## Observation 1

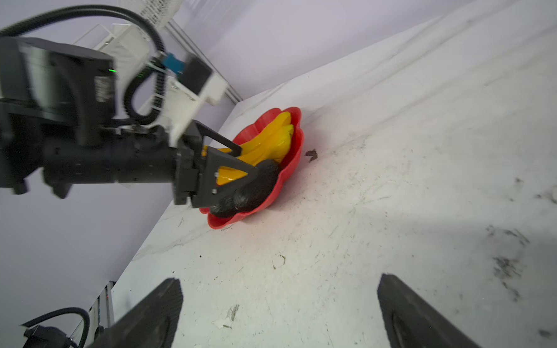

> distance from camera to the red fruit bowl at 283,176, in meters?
Approximately 0.313m
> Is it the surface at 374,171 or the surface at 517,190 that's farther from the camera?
The surface at 374,171
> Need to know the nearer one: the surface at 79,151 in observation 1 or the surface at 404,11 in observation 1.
The surface at 79,151 in observation 1
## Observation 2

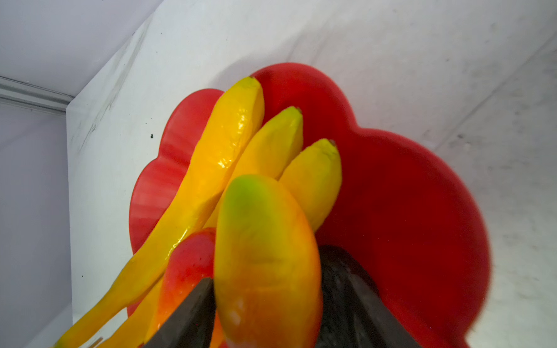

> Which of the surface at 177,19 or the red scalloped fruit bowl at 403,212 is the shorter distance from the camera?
The red scalloped fruit bowl at 403,212
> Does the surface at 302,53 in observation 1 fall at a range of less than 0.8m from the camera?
Yep
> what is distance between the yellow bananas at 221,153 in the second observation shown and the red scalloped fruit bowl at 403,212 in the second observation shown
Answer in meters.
Approximately 0.107m
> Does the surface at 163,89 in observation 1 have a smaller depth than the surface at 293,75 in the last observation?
Nope
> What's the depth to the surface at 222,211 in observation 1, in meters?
Approximately 0.343m
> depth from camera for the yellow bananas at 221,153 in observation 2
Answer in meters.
Approximately 0.136m
